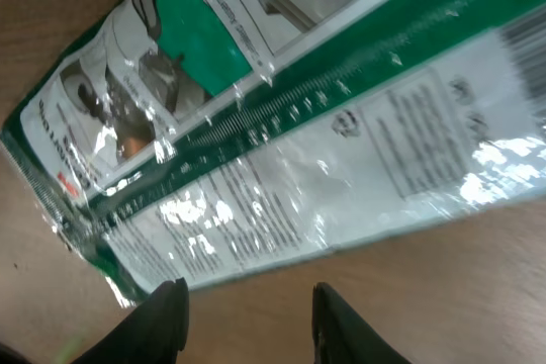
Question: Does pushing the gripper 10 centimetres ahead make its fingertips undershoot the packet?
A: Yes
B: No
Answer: B

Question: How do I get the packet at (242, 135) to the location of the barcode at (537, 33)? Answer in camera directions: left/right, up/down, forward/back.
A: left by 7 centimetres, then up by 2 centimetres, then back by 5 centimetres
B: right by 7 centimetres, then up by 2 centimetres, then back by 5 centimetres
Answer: B

